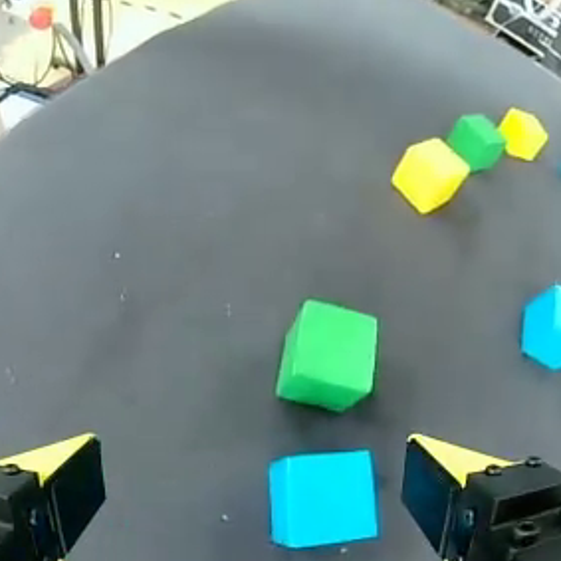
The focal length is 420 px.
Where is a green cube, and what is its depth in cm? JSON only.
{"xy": [328, 349], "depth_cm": 14.5}
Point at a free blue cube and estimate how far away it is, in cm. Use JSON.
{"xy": [320, 492], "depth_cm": 12.0}
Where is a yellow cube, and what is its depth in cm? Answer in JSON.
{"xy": [429, 175], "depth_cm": 21.7}
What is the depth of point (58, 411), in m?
0.144
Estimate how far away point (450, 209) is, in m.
0.244
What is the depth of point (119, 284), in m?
0.176
